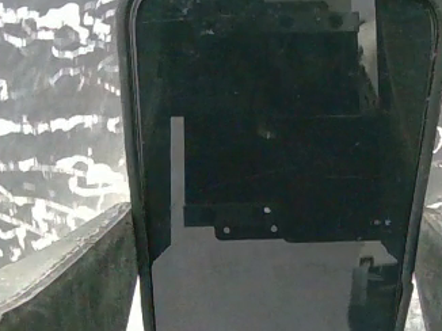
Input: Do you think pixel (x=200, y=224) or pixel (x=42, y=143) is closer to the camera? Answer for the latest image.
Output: Pixel (x=200, y=224).
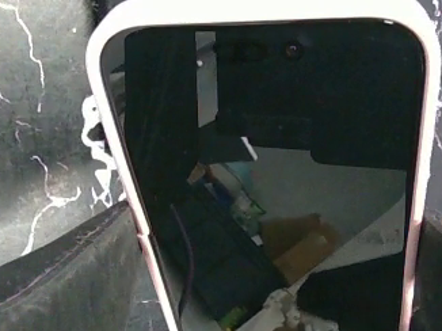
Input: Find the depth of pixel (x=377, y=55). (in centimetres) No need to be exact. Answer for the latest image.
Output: 11 centimeters.
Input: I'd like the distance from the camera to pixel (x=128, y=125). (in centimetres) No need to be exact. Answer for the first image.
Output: 13 centimeters.
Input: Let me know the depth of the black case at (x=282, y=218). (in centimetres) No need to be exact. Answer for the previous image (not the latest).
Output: 13 centimeters.
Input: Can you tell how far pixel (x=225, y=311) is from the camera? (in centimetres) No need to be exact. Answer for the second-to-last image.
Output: 14 centimeters.
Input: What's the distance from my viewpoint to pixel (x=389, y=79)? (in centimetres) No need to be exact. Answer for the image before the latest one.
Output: 11 centimeters.
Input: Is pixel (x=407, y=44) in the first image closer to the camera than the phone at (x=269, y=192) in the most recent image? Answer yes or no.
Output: Yes.
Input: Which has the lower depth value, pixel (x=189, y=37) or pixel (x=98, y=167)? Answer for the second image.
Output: Pixel (x=189, y=37).
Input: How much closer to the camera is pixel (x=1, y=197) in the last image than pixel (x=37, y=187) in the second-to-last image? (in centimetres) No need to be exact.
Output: 14 centimeters.
